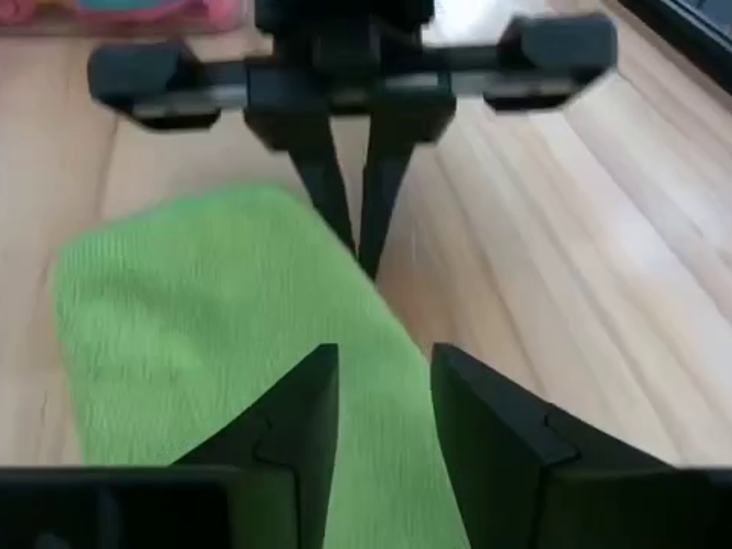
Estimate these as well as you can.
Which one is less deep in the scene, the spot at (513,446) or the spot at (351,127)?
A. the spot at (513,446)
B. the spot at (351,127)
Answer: A
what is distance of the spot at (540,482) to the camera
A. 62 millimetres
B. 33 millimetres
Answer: A
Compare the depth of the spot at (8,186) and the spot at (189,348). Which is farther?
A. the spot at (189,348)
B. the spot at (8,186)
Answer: B
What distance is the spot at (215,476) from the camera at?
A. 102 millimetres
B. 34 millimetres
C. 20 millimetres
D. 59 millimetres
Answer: B
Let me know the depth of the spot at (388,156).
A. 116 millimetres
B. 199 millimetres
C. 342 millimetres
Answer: B
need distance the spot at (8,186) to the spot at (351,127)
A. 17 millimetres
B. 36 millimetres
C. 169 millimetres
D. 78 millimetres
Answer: C
